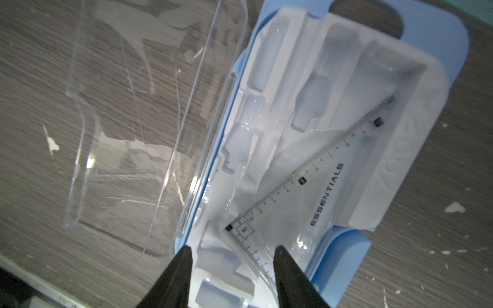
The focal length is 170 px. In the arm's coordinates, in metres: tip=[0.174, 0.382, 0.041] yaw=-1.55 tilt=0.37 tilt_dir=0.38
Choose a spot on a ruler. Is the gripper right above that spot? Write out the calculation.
Ruler: at (238, 231)
Going straight down, the gripper lands at: (242, 238)
Error right in the picture ~ -0.003 m
Error up in the picture ~ 0.004 m
Picture right, in the arm's axes = (cos(yaw), sin(yaw)) = (cos(-1.55), sin(-1.55)) = (0.021, -1.000)
Picture up, in the arm's axes = (-sin(yaw), cos(yaw)) = (1.000, 0.021)
Move = error right * picture right + error up * picture up = -0.003 * (0.021, -1.000) + 0.004 * (1.000, 0.021) = (0.004, 0.003) m
New position = tip + move = (0.174, 0.382) + (0.004, 0.003) = (0.178, 0.385) m
Length of the move = sqrt(0.004**2 + 0.003**2) = 0.005 m
Lined up (within 0.02 m)? 0.005 < 0.02, so yes
